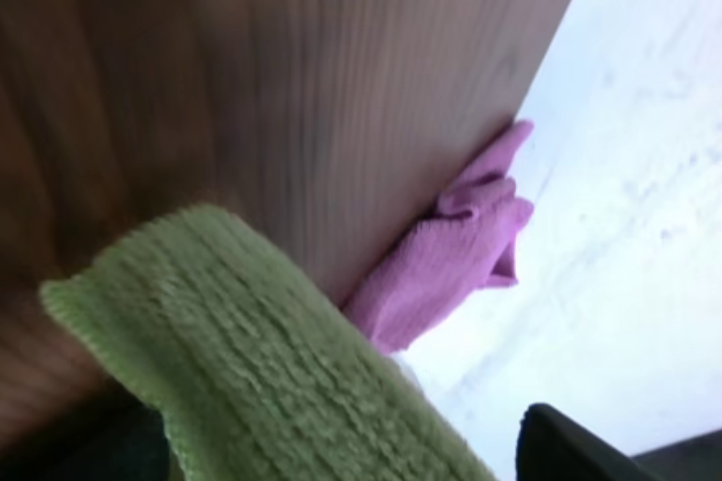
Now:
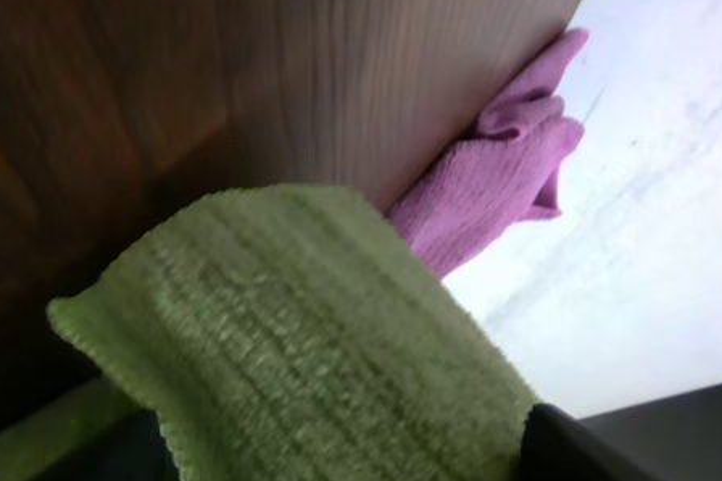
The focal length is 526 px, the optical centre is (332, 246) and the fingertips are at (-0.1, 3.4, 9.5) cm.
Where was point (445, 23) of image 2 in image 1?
[404, 108]
